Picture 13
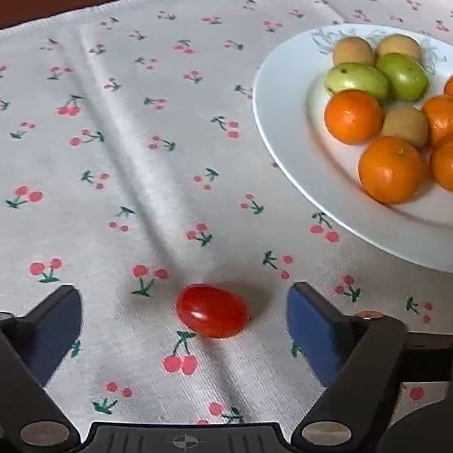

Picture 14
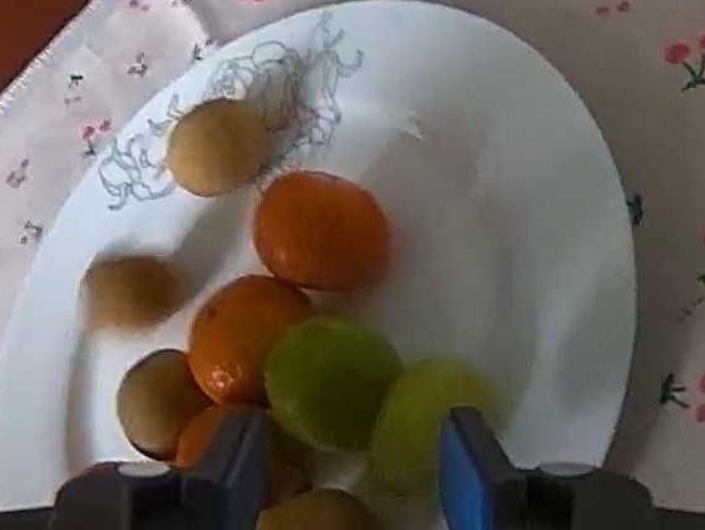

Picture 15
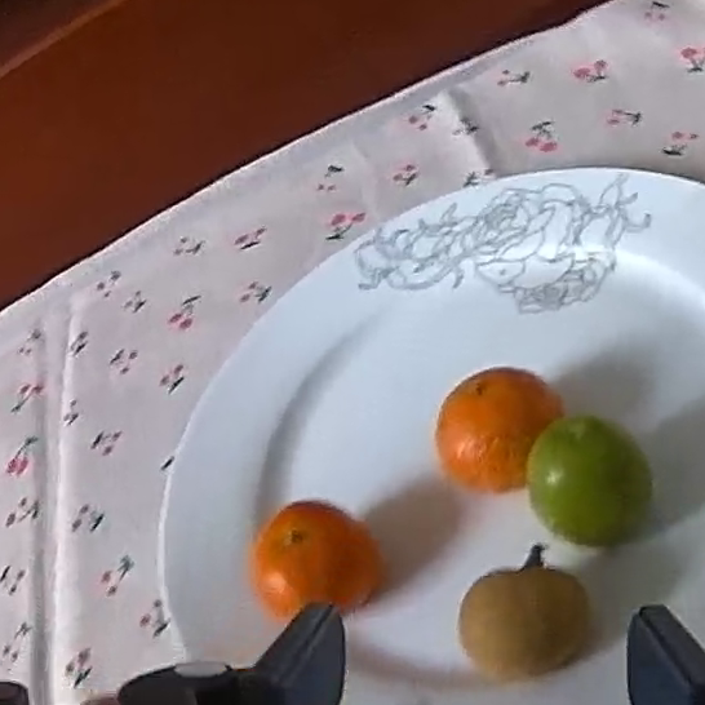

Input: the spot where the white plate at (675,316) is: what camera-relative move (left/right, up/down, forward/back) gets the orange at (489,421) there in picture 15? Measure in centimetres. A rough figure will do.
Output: 5 cm to the right, then 3 cm up, then 3 cm forward.
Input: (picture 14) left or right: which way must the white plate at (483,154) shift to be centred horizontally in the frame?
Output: Left.
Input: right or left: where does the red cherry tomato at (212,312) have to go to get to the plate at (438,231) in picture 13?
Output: Right.
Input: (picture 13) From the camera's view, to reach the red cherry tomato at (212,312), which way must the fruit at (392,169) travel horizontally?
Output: Left.
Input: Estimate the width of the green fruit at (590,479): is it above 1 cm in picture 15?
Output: Yes.
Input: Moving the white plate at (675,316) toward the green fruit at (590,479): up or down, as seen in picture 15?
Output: Down.
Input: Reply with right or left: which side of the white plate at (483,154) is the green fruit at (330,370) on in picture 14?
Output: Left.
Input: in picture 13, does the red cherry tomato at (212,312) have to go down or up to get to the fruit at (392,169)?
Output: Up.
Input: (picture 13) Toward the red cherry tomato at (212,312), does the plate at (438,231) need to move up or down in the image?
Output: Down.
